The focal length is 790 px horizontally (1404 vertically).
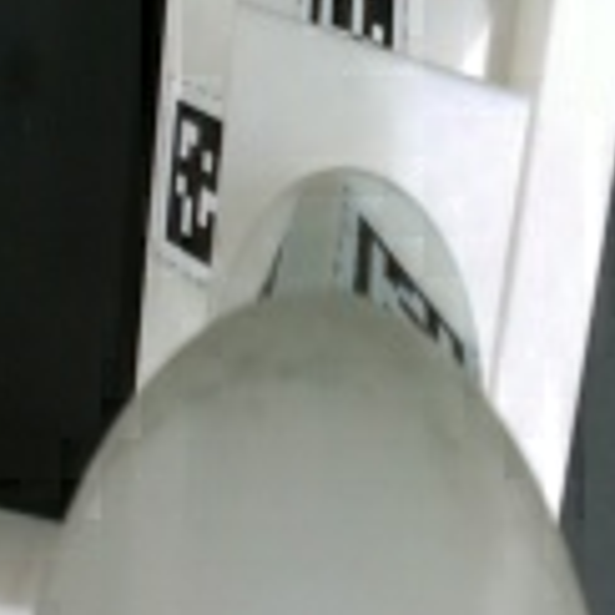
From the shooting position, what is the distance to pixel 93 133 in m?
0.201

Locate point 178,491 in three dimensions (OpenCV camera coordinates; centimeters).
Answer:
(-1.1, 0.9, 6.7)

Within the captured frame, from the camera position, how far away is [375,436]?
6.7 centimetres

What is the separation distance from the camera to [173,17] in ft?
0.626

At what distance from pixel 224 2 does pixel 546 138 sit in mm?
77

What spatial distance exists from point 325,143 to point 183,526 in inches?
3.37

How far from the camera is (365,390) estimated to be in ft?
0.228

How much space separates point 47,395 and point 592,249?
138 millimetres

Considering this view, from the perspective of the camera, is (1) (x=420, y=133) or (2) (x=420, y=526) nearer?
(2) (x=420, y=526)

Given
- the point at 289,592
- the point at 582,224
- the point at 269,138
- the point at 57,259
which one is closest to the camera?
the point at 289,592

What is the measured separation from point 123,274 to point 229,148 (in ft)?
0.235

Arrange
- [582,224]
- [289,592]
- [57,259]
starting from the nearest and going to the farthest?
[289,592] → [582,224] → [57,259]

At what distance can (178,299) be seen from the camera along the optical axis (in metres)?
0.193

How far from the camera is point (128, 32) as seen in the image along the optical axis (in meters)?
0.198

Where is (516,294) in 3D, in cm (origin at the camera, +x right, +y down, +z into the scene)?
(4.9, -0.2, 18.5)

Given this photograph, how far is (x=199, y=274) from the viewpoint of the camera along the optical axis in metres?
0.190

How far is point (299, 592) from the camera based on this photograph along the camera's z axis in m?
0.064

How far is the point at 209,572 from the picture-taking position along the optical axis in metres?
0.065

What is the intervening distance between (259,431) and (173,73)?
5.23 inches

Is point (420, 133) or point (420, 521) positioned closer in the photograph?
point (420, 521)

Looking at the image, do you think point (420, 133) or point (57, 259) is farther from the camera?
point (57, 259)

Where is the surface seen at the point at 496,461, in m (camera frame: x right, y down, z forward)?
(0.017, 0.008, 0.071)
